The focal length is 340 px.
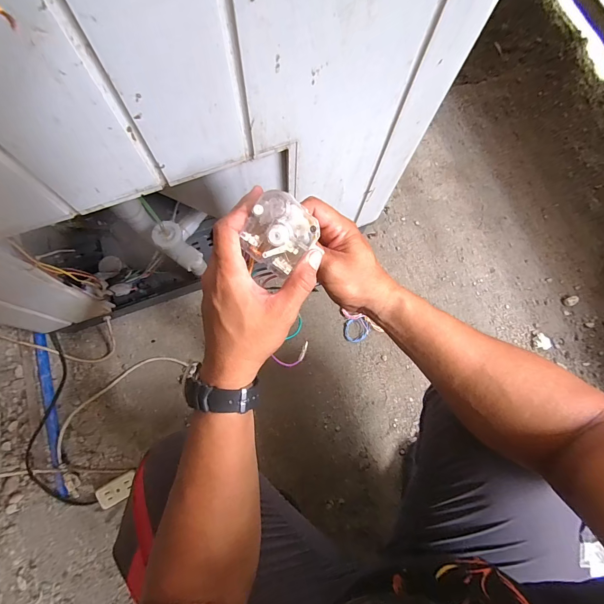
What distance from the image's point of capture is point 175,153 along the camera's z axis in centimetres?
35.5

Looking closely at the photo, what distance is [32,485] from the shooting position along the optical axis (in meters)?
0.654

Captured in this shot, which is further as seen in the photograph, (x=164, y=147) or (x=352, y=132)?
(x=352, y=132)

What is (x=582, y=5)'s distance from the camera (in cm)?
100.7

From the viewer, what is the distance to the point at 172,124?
0.319 meters

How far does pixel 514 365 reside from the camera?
32.7cm

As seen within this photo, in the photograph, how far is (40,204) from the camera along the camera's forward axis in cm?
35.0

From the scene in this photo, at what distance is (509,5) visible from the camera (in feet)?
3.651

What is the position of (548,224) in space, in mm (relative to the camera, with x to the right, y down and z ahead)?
(633, -196, 892)

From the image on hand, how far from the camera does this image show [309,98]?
0.355 m

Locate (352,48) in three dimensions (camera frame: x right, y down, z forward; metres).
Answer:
(0.047, -0.237, 0.321)

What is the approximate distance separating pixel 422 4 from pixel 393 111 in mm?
124

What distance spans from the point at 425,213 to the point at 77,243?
33.67 inches

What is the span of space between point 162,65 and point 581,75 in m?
1.249

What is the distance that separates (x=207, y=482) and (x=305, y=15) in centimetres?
39.8

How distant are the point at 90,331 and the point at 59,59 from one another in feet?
2.225

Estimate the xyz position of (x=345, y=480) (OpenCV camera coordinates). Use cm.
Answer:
(9.1, 37.7, 71.4)

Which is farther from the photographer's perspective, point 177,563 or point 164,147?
point 164,147

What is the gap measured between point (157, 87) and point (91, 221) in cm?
54.0

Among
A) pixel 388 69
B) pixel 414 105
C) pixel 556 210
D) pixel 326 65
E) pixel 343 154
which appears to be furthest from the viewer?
pixel 556 210

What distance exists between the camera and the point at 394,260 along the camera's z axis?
2.819ft

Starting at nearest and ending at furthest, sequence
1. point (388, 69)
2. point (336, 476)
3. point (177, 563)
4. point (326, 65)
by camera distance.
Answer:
point (177, 563) → point (326, 65) → point (388, 69) → point (336, 476)
